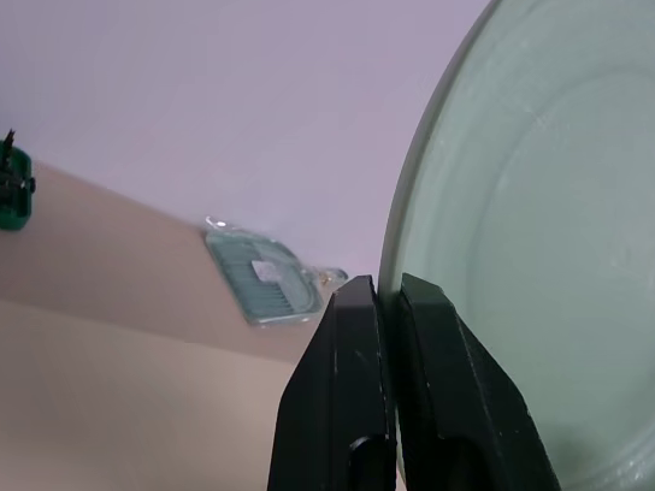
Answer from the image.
### what depth is the spot at pixel (245, 312) at
492 mm.

### Order the spot at pixel (589, 471) and the spot at pixel (353, 388) by distance to the camera: which is closest?
The spot at pixel (353, 388).

### Tell me how far into the scene the spot at pixel (629, 112) sits, measured from the camera.
134 mm.

### what depth is the spot at pixel (518, 148) at
119 mm.

### Looking at this photo, what's the depth of the spot at pixel (645, 17)?
126 mm.

### What is the Euclidean distance between the spot at pixel (629, 112) and the spot at pixel (589, 471)?
116 mm.

